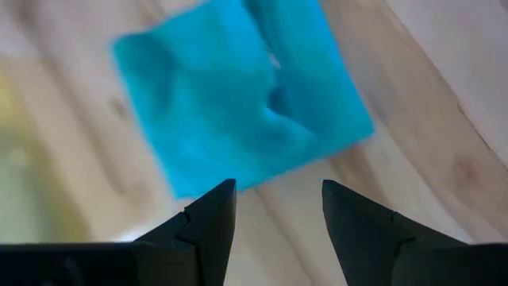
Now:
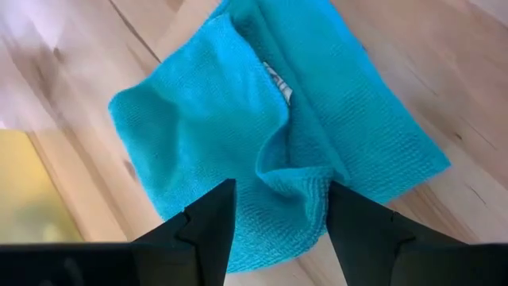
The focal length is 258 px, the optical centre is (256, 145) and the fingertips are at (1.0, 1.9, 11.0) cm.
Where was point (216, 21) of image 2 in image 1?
out of view
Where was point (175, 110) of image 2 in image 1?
[177, 62]
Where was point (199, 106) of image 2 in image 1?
[200, 63]
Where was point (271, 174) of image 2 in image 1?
[260, 123]
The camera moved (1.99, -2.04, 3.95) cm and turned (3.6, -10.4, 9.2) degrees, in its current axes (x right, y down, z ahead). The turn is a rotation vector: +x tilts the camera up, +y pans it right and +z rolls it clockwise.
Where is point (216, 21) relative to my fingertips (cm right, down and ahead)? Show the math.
In image 1: out of view, so can't triangulate
Estimated depth: about 14.4 cm
Right of the camera = (x - centre x) * depth / focal length = (216 - 256) * 14.4 / 258 = -2.2 cm
Down from the camera = (y - centre y) * depth / focal length = (21 - 145) * 14.4 / 258 = -6.9 cm
Offset = (right, down, depth) - fingertips = (-2.2, -6.9, 14.4) - (1.0, 1.9, 11.0) = (-3.2, -8.8, 3.4) cm
Is that point where the fingertips would close? no
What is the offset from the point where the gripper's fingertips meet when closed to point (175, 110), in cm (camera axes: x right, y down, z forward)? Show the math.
In image 1: (177, 62)
Lens distortion: small
Corrected for the turn = (177, 62) rotated by (-3.6, 10.4, -9.2) degrees = (217, 92)
Disparity in x = 217 - 175 = 42 px
Pixels from centre = 217 - 256 = -39 px
Depth = (focal length * move right - pixels from centre * move ahead) / disparity = (258 * 1.99 - (-39) * 3.95) / 42 = (513.42 - (-154.05)) / 42 = 667.47 / 42 = 15.9 cm
Right of the camera = (x - centre x) * depth / focal length = (175 - 256) * 15.9 / 258 = -5.0 cm
Down from the camera = (y - centre y) * depth / focal length = (110 - 145) * 15.9 / 258 = -2.2 cm
Offset = (right, down, depth) - fingertips = (-5.0, -2.2, 15.9) - (1.0, 1.9, 11.0) = (-6.0, -4.1, 4.9) cm
Is that point where the fingertips would close? no
